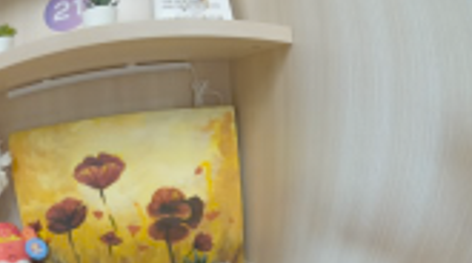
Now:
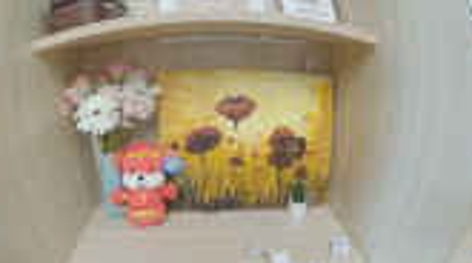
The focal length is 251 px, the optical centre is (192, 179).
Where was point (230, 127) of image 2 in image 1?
[95, 197]
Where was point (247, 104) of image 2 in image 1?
[112, 164]
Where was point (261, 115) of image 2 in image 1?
[134, 176]
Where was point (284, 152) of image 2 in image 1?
[173, 221]
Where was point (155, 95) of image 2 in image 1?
[4, 167]
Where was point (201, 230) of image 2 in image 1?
out of view
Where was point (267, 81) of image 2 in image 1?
[138, 128]
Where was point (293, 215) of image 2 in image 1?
out of view
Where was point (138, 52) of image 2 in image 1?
out of view
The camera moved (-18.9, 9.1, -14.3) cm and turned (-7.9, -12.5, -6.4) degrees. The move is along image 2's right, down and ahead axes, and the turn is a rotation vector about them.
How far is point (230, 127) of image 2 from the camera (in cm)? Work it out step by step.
Same point in image 1: (95, 197)
Lens distortion: too large to triangulate
Depth ≈ 65.7 cm
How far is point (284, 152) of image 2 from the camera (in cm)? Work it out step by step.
Same point in image 1: (173, 221)
Lens distortion: too large to triangulate
Depth ≈ 66.5 cm
